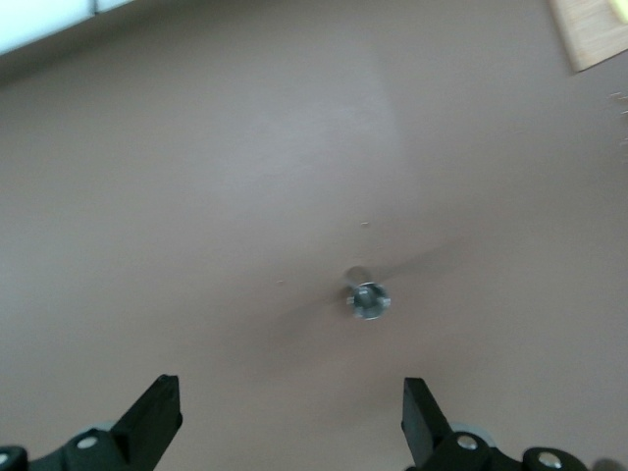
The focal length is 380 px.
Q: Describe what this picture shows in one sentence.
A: A small, shiny, rounded object sits near the middle of a plain greyish-beige surface, with two dark gripper fingers reaching in from the bottom and part of a light wooden item at the top right.
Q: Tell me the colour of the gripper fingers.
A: The gripper fingers are black.
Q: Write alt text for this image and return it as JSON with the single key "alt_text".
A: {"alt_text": "View from a robot gripper of a small shiny object on a plain, pale surface"}
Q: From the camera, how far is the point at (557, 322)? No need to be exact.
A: 61 cm
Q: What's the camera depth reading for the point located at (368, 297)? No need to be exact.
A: 50 cm
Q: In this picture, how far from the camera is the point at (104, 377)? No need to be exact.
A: 59 cm
